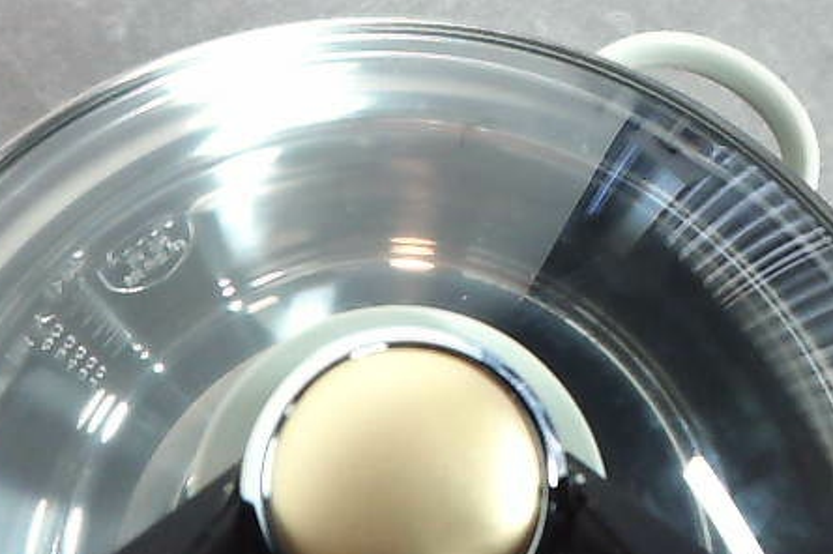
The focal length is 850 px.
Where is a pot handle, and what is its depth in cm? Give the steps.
Location: (697, 55)
Endpoints: (638, 33), (816, 144)
Size in the image = √((816 − 638)² + (144 − 33)²) = 210 px
Actual size ≈ 5.6 cm
Distance = focal length × actual size / size in the image = 850 × 5.6 / 210 = 22.7 cm
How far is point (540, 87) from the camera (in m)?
0.209
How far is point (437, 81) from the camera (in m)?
0.211
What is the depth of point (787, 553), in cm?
21.6
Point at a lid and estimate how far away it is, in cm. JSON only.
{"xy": [73, 350], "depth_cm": 21.5}
